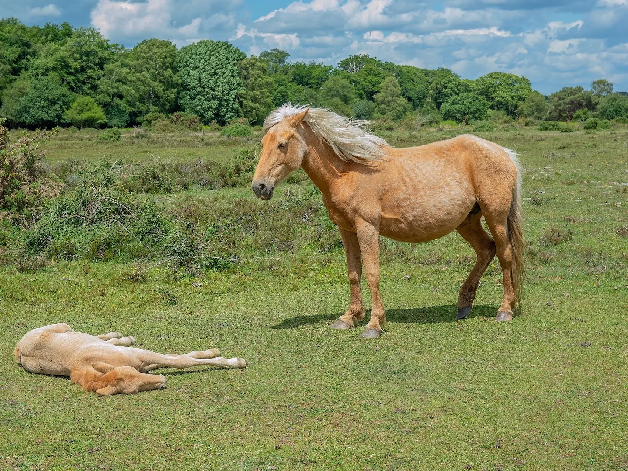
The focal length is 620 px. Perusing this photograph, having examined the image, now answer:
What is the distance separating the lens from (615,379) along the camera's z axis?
6102 mm

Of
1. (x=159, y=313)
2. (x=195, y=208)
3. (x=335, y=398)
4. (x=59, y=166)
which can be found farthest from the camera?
(x=59, y=166)

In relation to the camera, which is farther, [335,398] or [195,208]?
[195,208]

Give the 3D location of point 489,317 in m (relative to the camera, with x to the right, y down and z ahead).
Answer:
(2.42, 1.13, 8.48)

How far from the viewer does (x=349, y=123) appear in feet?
27.2

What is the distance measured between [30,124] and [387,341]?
199 ft

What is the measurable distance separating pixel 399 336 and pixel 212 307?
3.24 m

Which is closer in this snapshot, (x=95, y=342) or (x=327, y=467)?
(x=327, y=467)

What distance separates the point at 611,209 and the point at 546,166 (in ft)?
31.3

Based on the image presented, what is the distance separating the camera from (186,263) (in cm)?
1150

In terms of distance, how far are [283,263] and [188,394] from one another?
6.04 meters

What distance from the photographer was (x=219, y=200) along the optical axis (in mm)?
17219

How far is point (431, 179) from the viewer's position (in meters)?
7.95

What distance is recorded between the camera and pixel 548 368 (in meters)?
6.48

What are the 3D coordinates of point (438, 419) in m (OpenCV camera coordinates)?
(1.09, 1.60, 5.36)

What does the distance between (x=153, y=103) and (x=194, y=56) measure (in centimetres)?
732

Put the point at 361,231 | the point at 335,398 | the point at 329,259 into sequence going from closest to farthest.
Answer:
the point at 335,398, the point at 361,231, the point at 329,259

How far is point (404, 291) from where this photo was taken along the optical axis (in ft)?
33.8

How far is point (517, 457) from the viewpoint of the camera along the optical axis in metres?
4.66

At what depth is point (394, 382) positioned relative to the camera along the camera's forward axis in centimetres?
629

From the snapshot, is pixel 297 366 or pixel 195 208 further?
pixel 195 208

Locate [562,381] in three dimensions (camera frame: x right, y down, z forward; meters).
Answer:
(2.47, 1.45, 6.11)

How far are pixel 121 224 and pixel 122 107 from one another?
5629 centimetres
